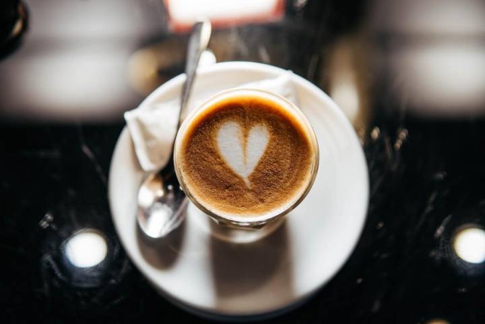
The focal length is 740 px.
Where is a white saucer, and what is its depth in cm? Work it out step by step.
Position in the image: (270, 256)
Opposite edges: (143, 273), (365, 161)
Size in pixels = √((365 - 143)² + (273 - 161)²) = 249 px
True size ≈ 13.7 cm
Distance = focal length × true size / size in pixels = 740 × 13.7 / 249 = 40.7 cm
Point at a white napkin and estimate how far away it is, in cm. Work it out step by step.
Position in the image: (166, 115)
Opposite edges: (133, 141), (292, 73)
Size in pixels = √((292 - 133)² + (141 - 73)²) = 173 px
True size ≈ 9.6 cm
Distance = focal length × true size / size in pixels = 740 × 9.6 / 173 = 41.1 cm
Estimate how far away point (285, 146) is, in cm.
39.3
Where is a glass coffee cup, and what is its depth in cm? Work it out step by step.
Position in the image: (246, 160)
Opposite edges: (233, 239), (254, 90)
Size in pixels = √((254 - 233)² + (239 - 90)²) = 150 px
True size ≈ 8.0 cm
Distance = focal length × true size / size in pixels = 740 × 8.0 / 150 = 39.5 cm
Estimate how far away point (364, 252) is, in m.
0.446
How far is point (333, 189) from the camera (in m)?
0.412
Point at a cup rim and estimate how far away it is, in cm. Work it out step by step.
Position in the image: (269, 215)
Opposite edges: (238, 226), (261, 90)
Size in pixels = √((261 - 238)² + (226 - 90)²) = 138 px
True size ≈ 7.2 cm
Distance = focal length × true size / size in pixels = 740 × 7.2 / 138 = 38.6 cm
